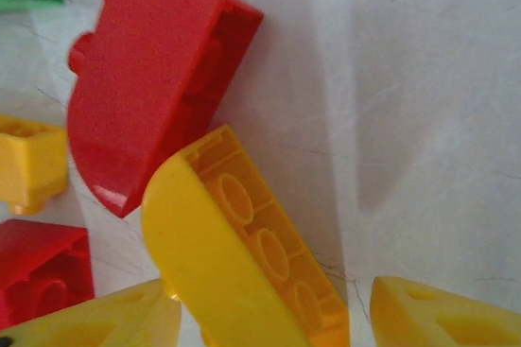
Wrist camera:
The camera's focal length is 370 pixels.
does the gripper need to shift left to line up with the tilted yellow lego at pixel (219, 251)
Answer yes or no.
Yes
